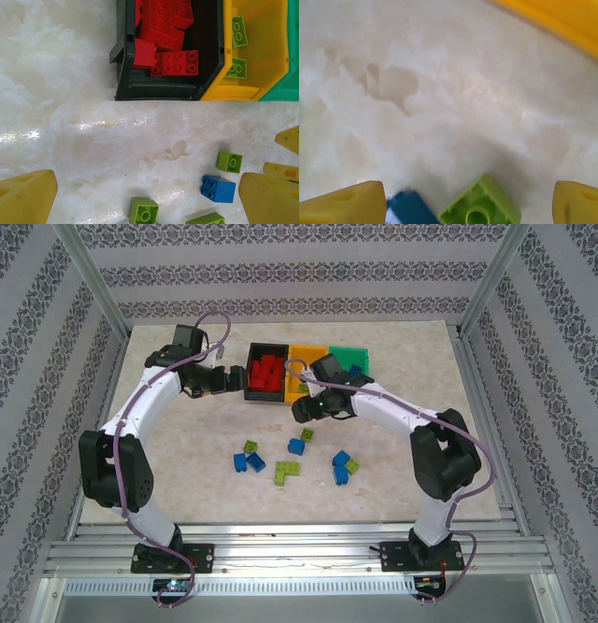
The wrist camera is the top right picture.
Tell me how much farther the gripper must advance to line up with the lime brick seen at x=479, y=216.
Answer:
45 millimetres
